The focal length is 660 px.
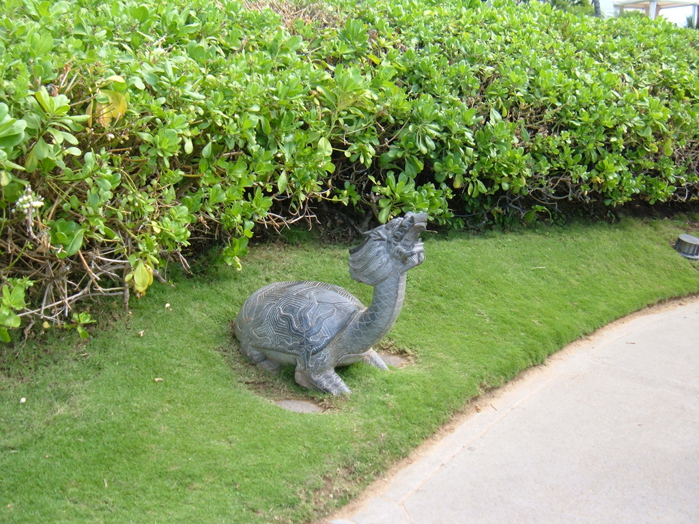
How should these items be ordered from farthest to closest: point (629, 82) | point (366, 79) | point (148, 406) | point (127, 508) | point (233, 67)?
point (629, 82)
point (366, 79)
point (233, 67)
point (148, 406)
point (127, 508)

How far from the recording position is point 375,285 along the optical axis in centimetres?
417

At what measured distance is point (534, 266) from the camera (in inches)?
260

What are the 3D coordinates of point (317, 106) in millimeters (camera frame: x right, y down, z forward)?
(-272, -1302, 5527)

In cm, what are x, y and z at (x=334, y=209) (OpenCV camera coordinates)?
(-15, -53, 670)

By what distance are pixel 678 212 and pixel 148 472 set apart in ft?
26.3

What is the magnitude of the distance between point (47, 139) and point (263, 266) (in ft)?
7.38

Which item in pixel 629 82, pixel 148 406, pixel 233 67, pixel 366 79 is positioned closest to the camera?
pixel 148 406

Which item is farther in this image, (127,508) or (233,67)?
(233,67)

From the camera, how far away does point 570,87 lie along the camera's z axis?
7.13 meters

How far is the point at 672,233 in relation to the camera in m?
8.17

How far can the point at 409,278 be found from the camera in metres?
5.96

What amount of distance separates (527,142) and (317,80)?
2630 mm

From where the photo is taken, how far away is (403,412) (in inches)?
166

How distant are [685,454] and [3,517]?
12.9ft

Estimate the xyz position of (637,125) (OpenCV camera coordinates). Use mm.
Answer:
(3236, -1528, 7398)

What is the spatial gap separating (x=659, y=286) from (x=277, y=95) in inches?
176

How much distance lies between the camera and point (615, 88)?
7711 millimetres

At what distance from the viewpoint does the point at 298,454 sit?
374 cm

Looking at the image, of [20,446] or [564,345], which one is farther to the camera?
[564,345]

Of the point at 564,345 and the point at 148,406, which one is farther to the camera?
the point at 564,345

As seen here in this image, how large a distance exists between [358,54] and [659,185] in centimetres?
407

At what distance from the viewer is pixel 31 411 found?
3.89m
